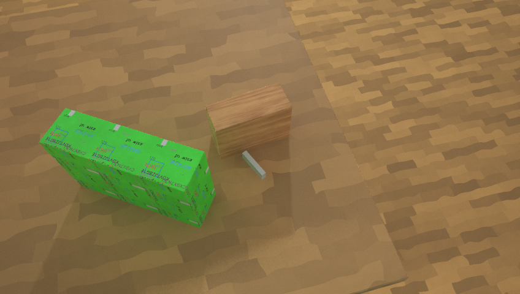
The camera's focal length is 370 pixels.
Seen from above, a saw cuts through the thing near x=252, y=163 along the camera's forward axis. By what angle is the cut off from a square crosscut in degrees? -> Around 52°
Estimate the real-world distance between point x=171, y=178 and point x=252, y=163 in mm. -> Around 205 millimeters
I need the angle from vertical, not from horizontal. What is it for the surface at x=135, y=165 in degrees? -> Around 90°
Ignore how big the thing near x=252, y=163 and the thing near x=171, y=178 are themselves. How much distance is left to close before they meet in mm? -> Around 85 millimeters
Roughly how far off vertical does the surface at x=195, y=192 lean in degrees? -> Around 0°
